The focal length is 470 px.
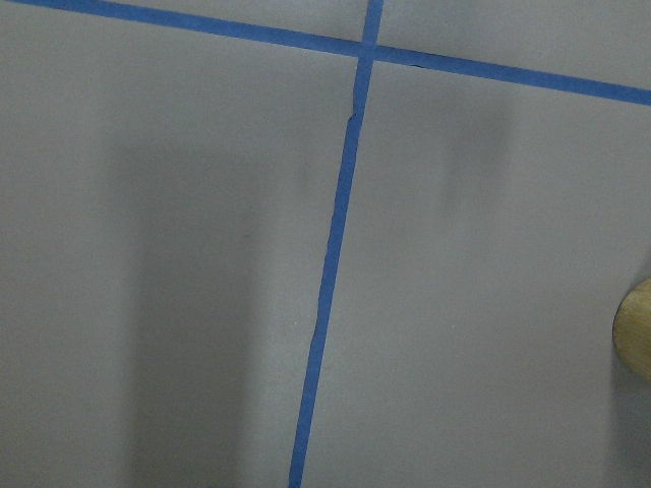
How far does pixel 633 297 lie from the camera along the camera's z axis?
331mm

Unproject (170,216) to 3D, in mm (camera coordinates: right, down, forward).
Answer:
(-111, -19, 333)

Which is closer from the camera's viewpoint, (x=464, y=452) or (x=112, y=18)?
(x=112, y=18)

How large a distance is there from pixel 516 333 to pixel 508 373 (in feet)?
0.099

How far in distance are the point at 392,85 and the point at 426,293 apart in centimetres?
14.7

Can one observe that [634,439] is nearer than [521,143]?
No

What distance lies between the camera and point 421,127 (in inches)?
12.78

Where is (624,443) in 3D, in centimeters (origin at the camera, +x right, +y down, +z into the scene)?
(22.2, 15.0, 34.9)

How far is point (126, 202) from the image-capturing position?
332mm

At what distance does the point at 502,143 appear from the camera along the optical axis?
325 mm

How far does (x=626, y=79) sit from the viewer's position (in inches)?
12.59

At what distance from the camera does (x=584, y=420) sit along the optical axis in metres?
0.347

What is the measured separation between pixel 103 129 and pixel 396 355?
262 mm

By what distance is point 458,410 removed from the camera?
347 mm

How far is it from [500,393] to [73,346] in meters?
0.315

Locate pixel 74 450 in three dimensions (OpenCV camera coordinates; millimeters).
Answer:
(-190, 157, 353)

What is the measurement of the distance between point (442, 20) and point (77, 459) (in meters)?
0.413

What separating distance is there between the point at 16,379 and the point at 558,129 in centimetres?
43.0

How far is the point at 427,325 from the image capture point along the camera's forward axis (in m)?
0.340

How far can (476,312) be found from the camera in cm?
33.9
